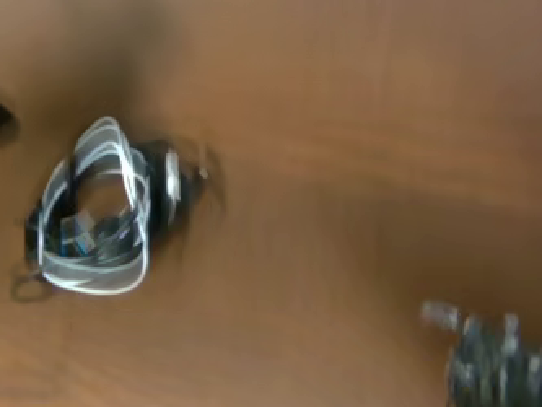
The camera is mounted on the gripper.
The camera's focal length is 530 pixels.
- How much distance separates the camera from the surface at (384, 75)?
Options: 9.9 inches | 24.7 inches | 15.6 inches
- 15.6 inches
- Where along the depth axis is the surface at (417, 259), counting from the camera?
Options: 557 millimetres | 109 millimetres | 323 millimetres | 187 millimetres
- 323 millimetres
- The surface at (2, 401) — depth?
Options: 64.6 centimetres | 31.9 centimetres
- 31.9 centimetres
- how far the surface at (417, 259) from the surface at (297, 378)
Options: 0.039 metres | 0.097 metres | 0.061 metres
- 0.097 metres
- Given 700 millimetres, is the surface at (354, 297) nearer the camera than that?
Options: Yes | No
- Yes
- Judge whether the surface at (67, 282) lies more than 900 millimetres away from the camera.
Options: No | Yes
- No
